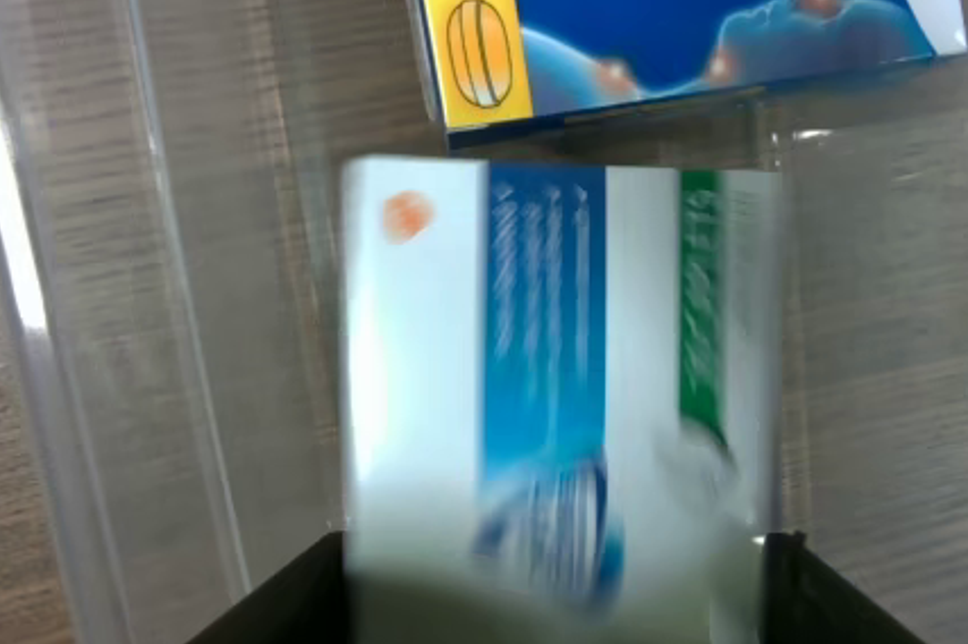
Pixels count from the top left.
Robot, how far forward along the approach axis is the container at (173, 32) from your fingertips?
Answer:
about 9.3 cm
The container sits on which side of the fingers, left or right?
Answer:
left
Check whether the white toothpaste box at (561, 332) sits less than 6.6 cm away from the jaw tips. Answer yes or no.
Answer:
yes
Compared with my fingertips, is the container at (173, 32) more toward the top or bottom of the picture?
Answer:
top
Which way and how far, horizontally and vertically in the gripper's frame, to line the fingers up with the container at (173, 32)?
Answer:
left 8.2 cm, up 5.7 cm
